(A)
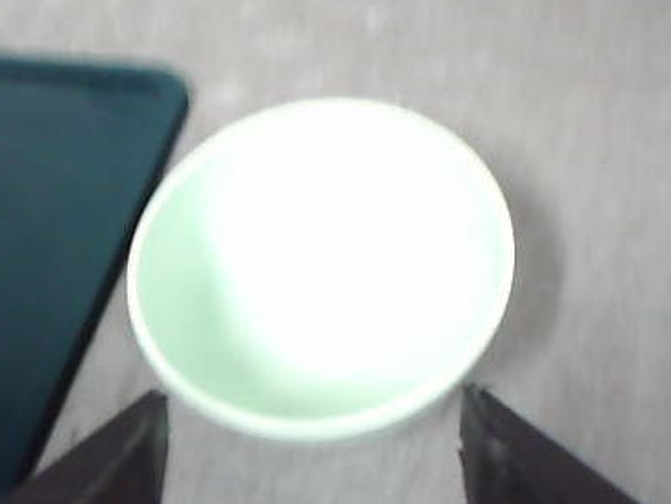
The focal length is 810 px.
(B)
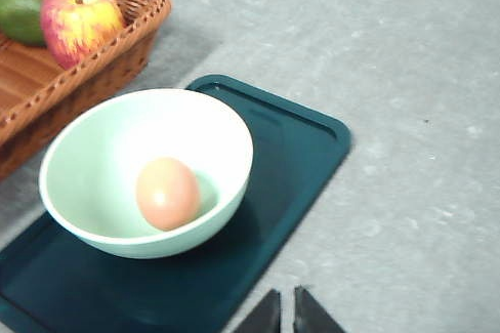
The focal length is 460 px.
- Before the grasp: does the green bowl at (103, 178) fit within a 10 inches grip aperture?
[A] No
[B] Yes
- [B]
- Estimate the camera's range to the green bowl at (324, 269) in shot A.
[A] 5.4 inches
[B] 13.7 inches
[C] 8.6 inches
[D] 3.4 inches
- [B]
